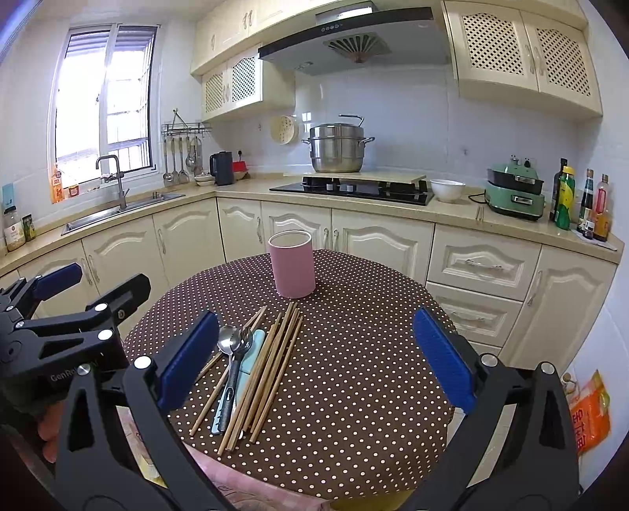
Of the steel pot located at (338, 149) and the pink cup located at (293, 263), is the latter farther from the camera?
Nope
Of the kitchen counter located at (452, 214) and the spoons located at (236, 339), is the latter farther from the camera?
Nope
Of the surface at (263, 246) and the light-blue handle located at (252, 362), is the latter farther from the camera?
Nope
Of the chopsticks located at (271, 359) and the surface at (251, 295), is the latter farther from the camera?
Yep
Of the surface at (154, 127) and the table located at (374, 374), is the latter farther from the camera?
Nope
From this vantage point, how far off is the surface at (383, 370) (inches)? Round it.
I'd estimate 11 in.
